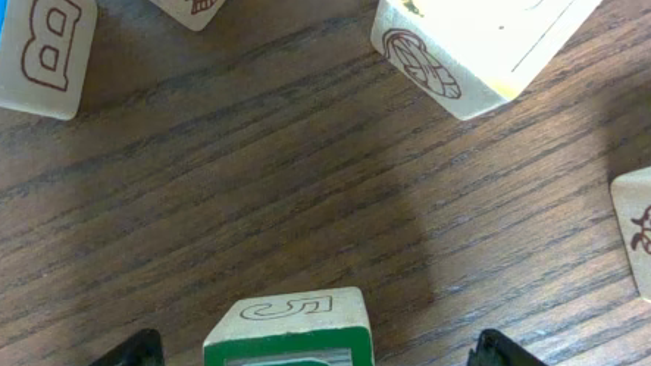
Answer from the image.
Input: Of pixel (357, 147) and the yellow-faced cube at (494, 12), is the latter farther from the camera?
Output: no
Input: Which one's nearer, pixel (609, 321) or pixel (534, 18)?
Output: pixel (534, 18)
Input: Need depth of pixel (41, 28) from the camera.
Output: 94mm
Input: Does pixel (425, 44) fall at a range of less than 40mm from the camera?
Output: no
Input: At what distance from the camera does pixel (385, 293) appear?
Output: 112mm
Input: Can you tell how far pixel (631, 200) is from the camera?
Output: 104mm
